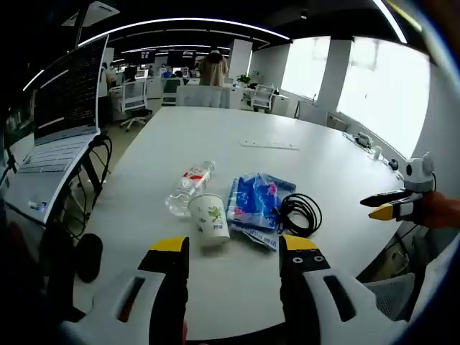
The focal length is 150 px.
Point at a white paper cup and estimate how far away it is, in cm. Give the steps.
Position in the image: (208, 219)
Edge pixels: (192, 224), (225, 216)
Size in the image = √((225 - 192)² + (224 - 216)²) = 34 px
True size ≈ 5.7 cm
Depth = focal length × true size / size in the image = 150 × 5.7 / 34 = 25.1 cm
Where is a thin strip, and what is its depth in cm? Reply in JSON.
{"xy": [269, 144], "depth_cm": 64.4}
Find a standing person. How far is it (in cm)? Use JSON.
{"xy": [213, 68], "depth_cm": 228.5}
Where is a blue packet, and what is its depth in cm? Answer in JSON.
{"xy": [257, 205], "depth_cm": 29.6}
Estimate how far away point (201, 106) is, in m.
1.085
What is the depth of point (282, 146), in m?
0.662
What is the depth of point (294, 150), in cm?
64.8
